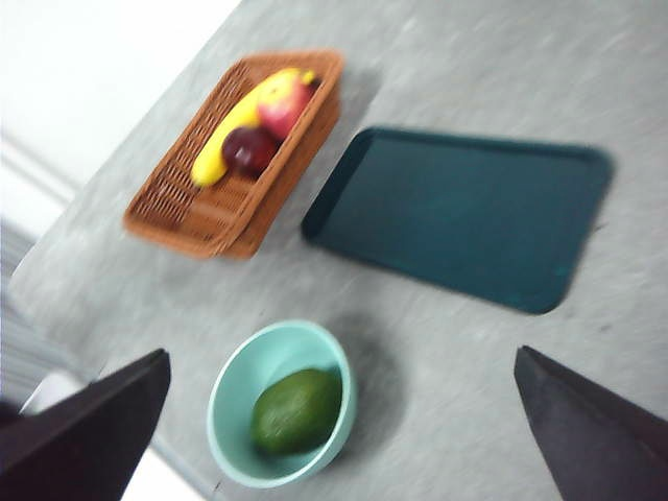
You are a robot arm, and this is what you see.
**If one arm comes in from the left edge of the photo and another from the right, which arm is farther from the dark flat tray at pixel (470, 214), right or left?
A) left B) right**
A

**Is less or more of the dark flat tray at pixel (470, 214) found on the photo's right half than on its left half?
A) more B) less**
A

